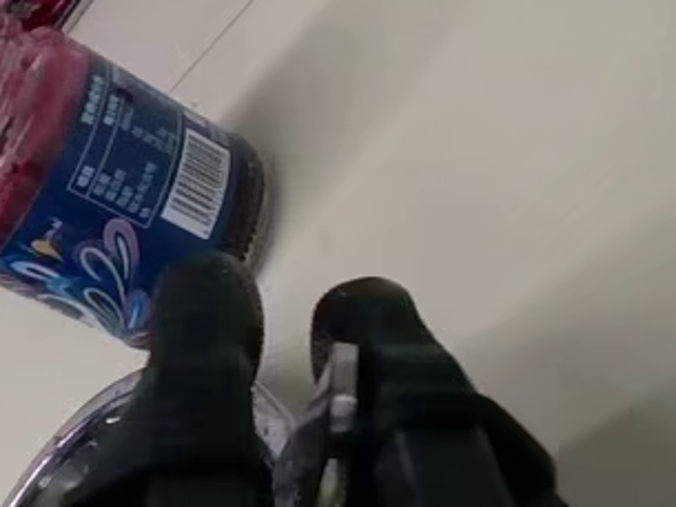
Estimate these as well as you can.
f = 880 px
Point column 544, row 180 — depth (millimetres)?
154

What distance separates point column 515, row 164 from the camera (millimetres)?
162

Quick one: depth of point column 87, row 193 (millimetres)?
185

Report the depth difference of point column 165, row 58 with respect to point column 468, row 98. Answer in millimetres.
142

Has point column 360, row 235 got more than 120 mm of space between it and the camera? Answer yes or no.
Yes.

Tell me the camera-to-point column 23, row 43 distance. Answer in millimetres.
185

